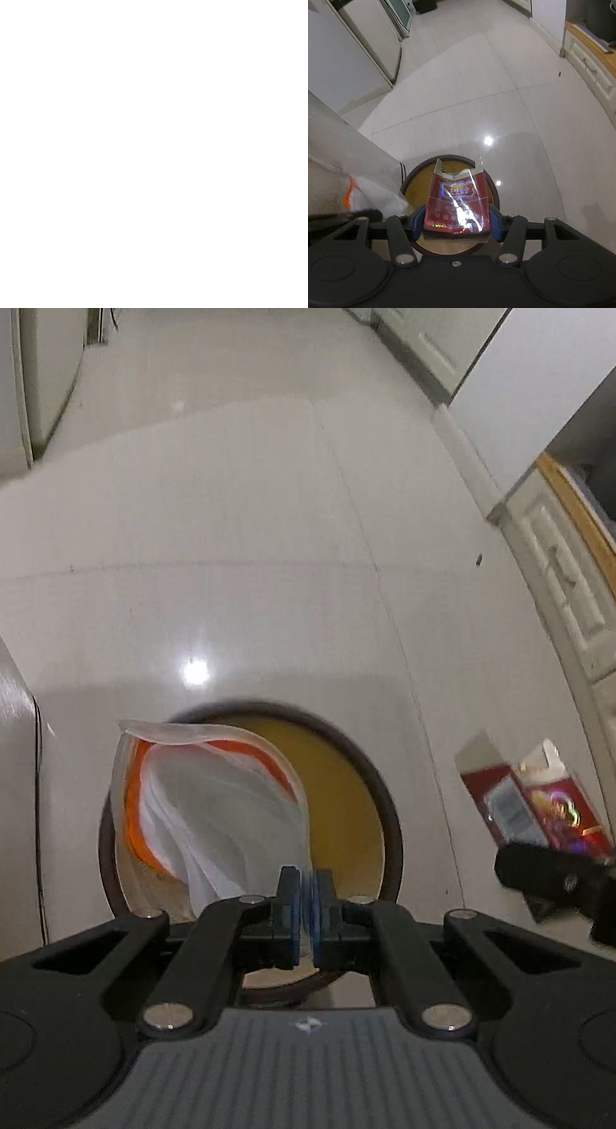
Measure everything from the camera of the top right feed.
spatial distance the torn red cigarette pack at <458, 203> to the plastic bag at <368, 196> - 153mm.
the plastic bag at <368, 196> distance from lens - 214mm.
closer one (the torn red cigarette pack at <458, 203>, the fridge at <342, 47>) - The torn red cigarette pack.
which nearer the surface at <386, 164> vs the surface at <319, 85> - The surface at <386, 164>.
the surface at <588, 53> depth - 567mm.
